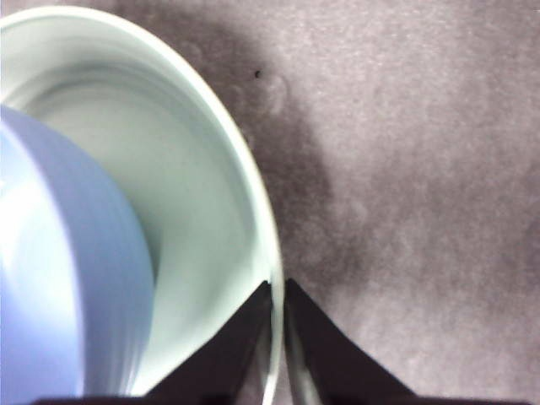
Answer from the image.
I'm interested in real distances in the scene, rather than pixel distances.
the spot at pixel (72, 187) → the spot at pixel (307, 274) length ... 3 inches
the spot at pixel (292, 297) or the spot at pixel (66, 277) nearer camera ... the spot at pixel (292, 297)
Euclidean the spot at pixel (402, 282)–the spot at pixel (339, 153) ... 2 inches
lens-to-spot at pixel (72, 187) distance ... 5 inches
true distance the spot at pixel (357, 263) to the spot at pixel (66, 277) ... 5 inches
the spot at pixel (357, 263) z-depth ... 5 inches
